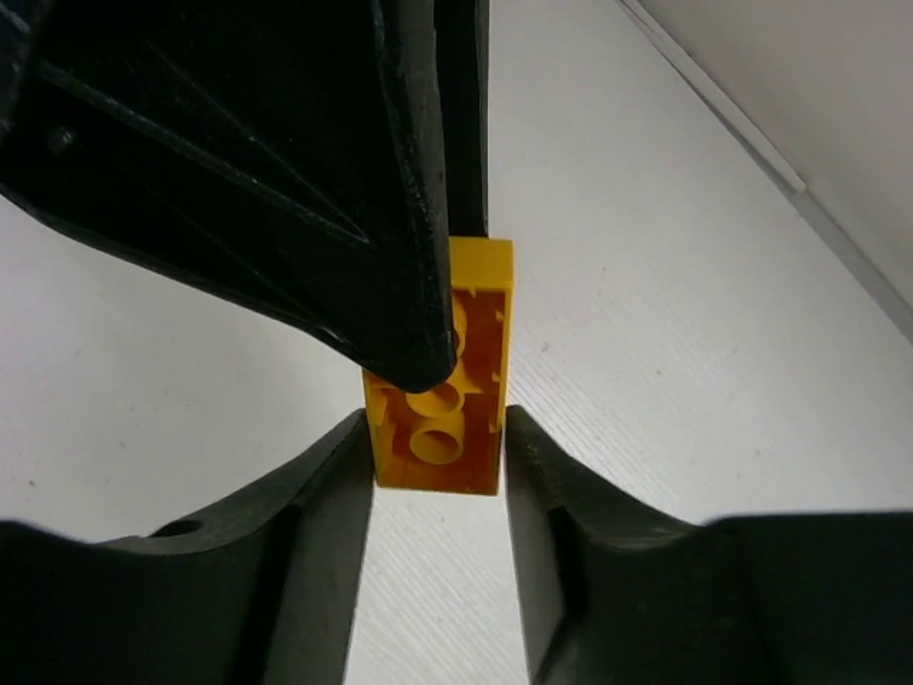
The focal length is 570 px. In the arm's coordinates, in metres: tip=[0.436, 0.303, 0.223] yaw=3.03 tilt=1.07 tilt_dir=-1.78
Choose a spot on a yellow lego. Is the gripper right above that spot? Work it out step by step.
Yellow lego: pixel (435, 438)
Spot straight below the gripper: (439, 419)
Error right in the image ≈ -0.002 m
Error up in the image ≈ -0.006 m
Image right, in the arm's axes = (cos(yaw), sin(yaw)) = (cos(3.03), sin(3.03)) = (-0.994, 0.111)
Image up, in the arm's axes = (-sin(yaw), cos(yaw)) = (-0.111, -0.994)
Move = error right × image right + error up × image up = -0.002 × (-0.994, 0.111) + (-0.006) × (-0.111, -0.994) = (0.003, 0.006) m
New position = tip + move = (0.436, 0.303) + (0.003, 0.006) = (0.439, 0.309) m
Distance to move = √(0.003² + 0.006²) = 0.007 m
Lined up (within 0.02 m)? 0.007 < 0.02, so yes
